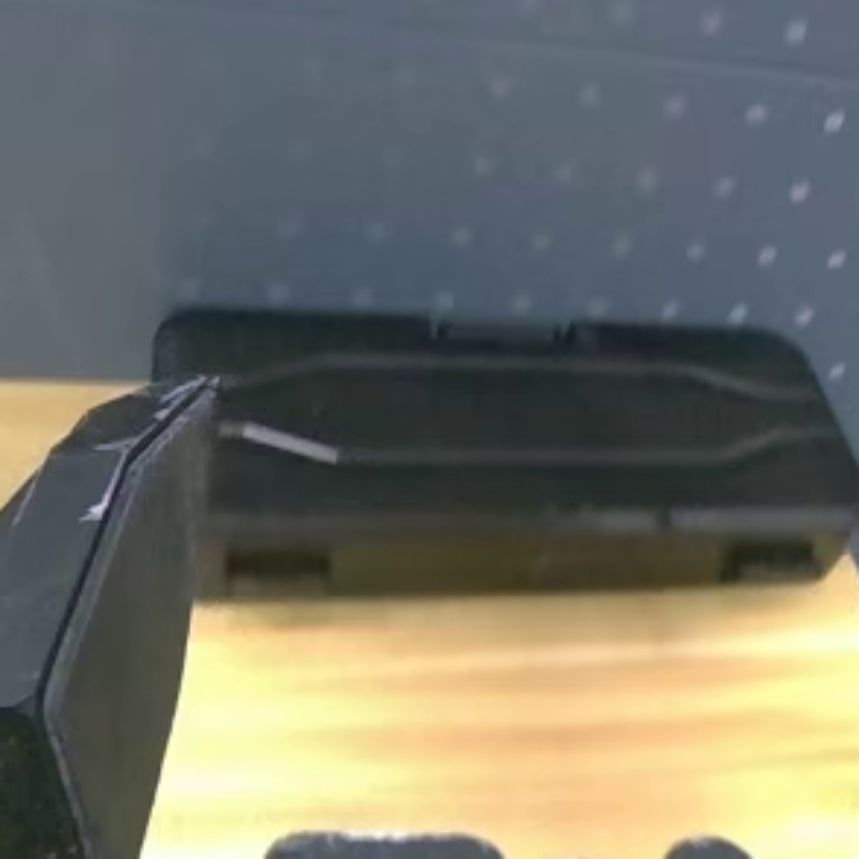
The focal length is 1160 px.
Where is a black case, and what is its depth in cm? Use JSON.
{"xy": [395, 451], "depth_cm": 30.9}
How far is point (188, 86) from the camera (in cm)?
28.8
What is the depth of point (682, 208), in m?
0.346
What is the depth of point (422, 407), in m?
0.323
